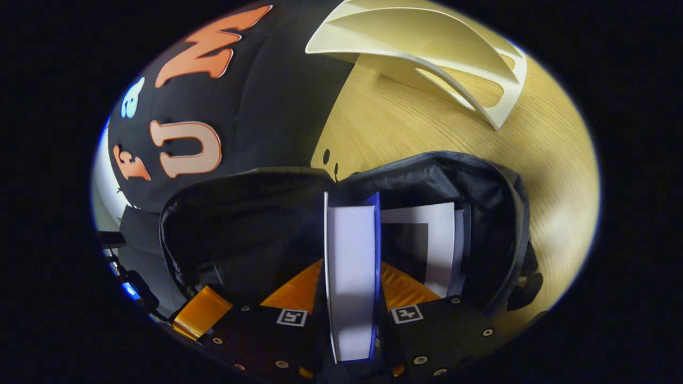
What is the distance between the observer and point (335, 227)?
107mm

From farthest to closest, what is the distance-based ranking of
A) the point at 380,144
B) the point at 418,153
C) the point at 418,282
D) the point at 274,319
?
the point at 380,144, the point at 418,153, the point at 418,282, the point at 274,319

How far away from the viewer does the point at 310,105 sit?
19.40 inches

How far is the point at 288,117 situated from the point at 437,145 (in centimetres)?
49.0

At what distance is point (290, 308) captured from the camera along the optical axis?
0.239 ft

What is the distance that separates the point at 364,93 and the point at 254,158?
471 millimetres

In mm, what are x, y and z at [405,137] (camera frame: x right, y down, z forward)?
(99, -106, 239)

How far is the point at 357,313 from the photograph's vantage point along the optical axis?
90mm

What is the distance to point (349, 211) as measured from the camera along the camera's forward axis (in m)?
0.110

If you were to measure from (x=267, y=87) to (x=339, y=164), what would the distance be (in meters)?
0.354

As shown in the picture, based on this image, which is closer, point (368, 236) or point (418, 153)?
point (368, 236)

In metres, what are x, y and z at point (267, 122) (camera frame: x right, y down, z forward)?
(-0.250, -0.282, 0.480)

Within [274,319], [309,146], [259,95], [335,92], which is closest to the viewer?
[274,319]

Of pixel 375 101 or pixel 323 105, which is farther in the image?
pixel 323 105

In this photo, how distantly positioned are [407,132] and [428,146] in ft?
0.179

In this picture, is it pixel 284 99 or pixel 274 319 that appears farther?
pixel 284 99

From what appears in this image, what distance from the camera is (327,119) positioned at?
0.565m

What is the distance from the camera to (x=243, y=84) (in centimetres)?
32.3

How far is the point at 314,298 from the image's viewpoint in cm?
8.5

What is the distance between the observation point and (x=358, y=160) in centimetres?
36.8

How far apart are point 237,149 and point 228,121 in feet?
0.434

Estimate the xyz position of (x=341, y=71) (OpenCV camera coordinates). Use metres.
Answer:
(-0.004, -0.461, 0.409)

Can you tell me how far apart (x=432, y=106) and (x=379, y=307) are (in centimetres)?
26.3
